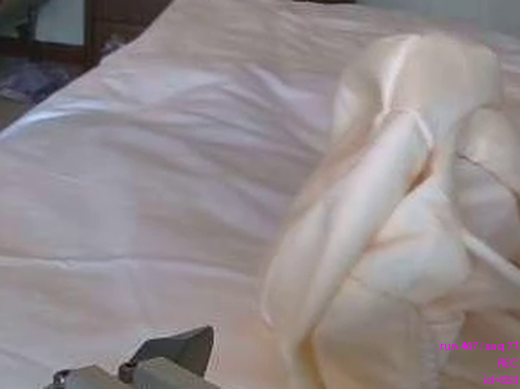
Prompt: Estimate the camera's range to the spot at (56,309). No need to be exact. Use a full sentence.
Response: The scene depth at the spot at (56,309) is 29 centimetres.

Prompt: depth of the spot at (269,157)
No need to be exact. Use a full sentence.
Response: The distance between the camera and the spot at (269,157) comes out to 50 centimetres.

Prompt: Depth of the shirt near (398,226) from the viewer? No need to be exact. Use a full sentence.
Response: From the lens, the shirt near (398,226) is about 23 centimetres away.

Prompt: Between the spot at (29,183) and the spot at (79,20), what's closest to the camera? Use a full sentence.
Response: Of the spot at (29,183) and the spot at (79,20), nearest the camera position is the spot at (29,183).

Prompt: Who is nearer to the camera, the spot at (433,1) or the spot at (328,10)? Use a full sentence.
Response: Comparing the spot at (433,1) with the spot at (328,10), the nearer to the camera is the spot at (328,10).

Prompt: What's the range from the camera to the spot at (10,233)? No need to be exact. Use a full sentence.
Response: Measured from the camera, the spot at (10,233) is 35 centimetres away.

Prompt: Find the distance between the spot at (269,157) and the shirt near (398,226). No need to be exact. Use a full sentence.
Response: distance from the spot at (269,157) to the shirt near (398,226) is roughly 28 centimetres

